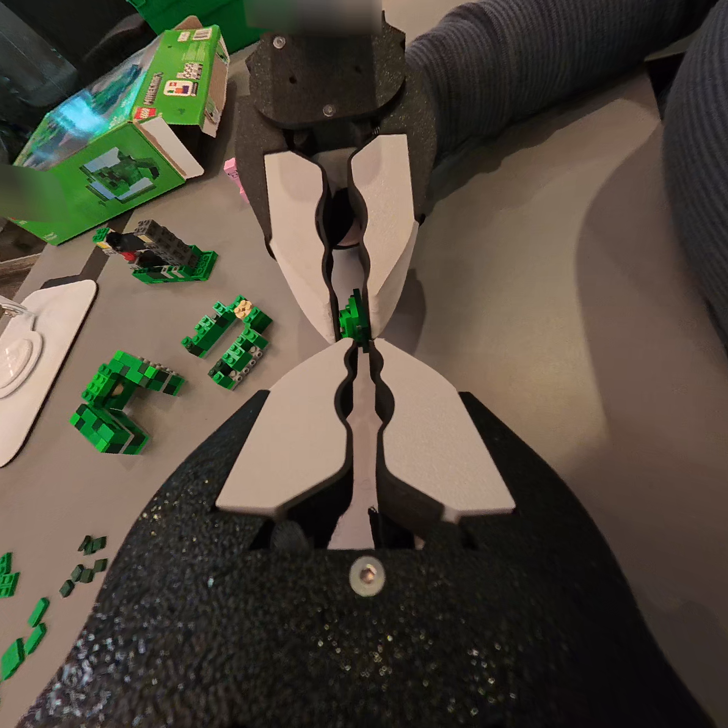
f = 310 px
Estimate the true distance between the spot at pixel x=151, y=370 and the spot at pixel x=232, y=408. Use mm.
68mm

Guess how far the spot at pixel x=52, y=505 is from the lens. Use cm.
26.2cm

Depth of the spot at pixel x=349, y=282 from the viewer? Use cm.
24.3cm

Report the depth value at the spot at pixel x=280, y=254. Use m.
0.139m

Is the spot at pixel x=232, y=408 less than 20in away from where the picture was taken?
yes

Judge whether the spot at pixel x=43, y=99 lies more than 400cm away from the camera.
no

